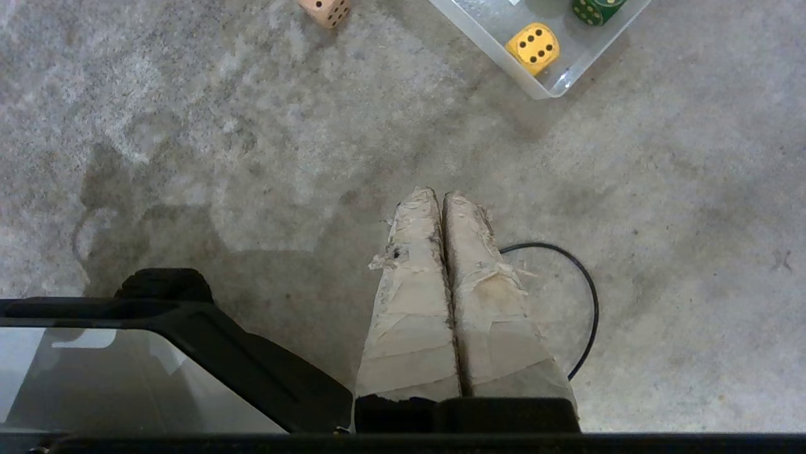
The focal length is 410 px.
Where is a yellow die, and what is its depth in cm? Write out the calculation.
Position in the image: (533, 46)
Edge pixels: (520, 62), (552, 31)
Size in the image = sqrt((552 - 520)^2 + (62 - 31)^2) = 45 px
Physical size ≈ 5.0 cm
Distance = focal length * physical size / size in the image = 410 * 5.0 / 45 = 45.6 cm
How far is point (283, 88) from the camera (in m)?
0.542
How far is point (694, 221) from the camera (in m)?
0.535
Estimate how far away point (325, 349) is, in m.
0.577
